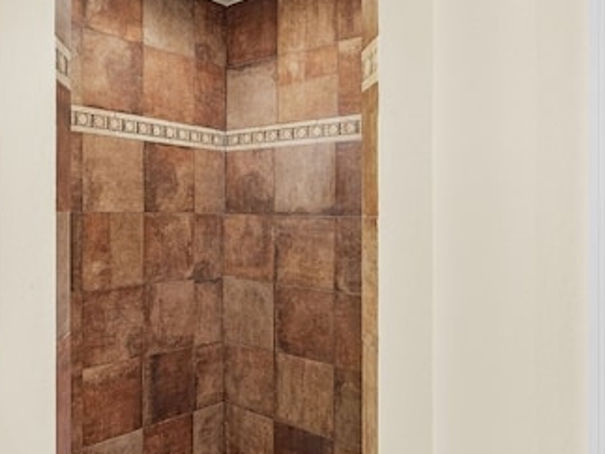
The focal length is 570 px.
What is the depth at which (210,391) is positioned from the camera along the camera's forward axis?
2875mm

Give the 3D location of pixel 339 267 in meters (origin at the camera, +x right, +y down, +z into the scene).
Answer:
(0.14, 0.17, 2.57)

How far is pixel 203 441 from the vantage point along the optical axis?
284 centimetres

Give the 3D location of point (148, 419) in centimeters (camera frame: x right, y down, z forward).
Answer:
(-71, 89, 256)

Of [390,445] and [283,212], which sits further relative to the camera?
[283,212]

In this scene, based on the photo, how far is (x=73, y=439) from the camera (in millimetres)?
2252

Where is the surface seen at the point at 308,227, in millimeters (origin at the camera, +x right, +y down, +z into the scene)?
(9, 3, 2659)

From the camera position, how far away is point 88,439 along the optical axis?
7.58ft

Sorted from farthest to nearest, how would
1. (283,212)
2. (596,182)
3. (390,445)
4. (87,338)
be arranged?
(283,212) > (87,338) > (390,445) > (596,182)

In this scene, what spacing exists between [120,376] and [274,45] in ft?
5.60

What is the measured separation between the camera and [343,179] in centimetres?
256

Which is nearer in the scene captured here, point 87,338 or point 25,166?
point 25,166

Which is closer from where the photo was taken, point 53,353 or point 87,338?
point 53,353

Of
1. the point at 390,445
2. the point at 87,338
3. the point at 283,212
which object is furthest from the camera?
the point at 283,212

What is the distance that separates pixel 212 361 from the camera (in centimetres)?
289

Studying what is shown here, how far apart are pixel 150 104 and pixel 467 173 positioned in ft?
5.88

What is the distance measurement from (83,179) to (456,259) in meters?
1.65

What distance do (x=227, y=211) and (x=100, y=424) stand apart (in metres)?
1.20

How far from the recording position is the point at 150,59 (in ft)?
8.35

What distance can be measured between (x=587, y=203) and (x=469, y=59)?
1.14 feet

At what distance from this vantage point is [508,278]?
3.46 ft

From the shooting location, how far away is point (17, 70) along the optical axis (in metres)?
1.30

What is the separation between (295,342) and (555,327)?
5.99ft
